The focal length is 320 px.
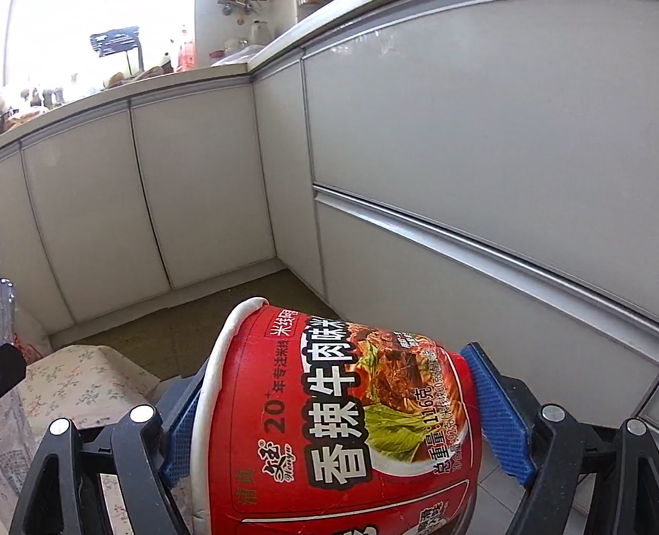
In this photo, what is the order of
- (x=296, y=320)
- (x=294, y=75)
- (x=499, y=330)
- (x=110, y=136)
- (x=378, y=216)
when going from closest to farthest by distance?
(x=296, y=320) → (x=499, y=330) → (x=378, y=216) → (x=294, y=75) → (x=110, y=136)

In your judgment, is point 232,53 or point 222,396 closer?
point 222,396

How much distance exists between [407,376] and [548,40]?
31.7 centimetres

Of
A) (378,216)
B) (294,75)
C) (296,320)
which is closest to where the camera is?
(296,320)

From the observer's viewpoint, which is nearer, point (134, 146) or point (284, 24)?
point (134, 146)

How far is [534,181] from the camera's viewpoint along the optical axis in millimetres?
273

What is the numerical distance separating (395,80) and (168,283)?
37.42 inches

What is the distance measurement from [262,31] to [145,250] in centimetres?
108.0

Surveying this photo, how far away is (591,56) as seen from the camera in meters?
0.16

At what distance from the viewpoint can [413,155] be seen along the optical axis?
1.383ft

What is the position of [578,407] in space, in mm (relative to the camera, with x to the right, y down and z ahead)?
(292, 169, 273)

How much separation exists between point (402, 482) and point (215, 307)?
42.18 inches

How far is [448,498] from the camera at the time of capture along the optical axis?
73 mm

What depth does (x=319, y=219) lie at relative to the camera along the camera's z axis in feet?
2.50

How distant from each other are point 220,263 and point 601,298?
1.08m

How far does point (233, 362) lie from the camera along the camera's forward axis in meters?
0.09

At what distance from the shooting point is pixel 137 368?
0.62 meters

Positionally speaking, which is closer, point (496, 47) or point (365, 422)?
point (365, 422)

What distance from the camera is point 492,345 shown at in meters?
0.39

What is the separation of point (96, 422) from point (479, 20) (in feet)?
2.29

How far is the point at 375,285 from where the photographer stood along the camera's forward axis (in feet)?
2.05

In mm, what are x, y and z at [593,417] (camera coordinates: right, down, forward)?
(304, 179, 254)

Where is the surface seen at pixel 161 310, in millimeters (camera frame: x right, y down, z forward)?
(-610, 156, 1059)
